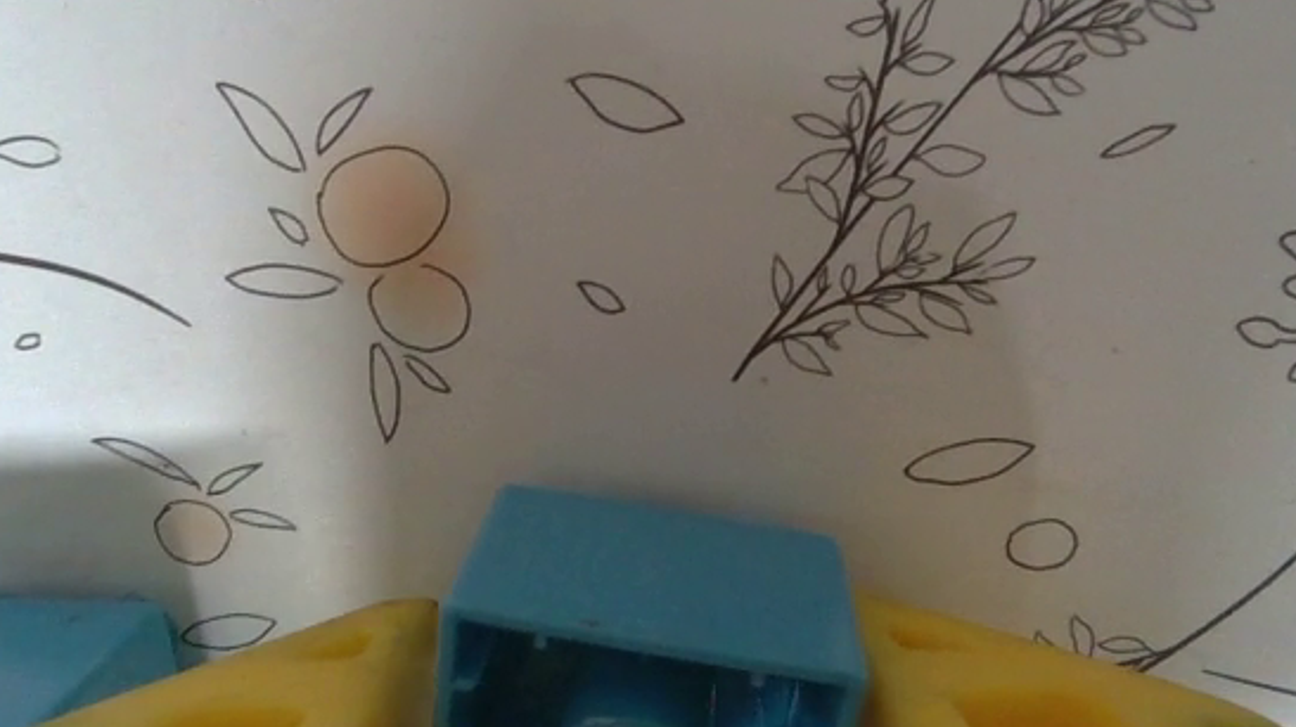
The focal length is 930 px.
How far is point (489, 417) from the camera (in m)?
0.090
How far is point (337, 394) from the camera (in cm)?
9.1
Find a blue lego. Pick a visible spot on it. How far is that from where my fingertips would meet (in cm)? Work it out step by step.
Where the fingertips would meet: pixel (627, 638), depth: about 9.3 cm
Blue lego: pixel (652, 687), depth: about 7.6 cm
Forward = object depth - fingertip depth = 7.6 - 9.3 = -1.7 cm
Right of the fingertips: about 0.2 cm
Down from the fingertips: about -0.2 cm
Total distance = sqrt(forward^2 + right^2 + down^2) = sqrt((-1.7)^2 + 0.2^2 + (-0.2)^2) = 1.7 cm
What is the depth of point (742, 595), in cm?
7.5
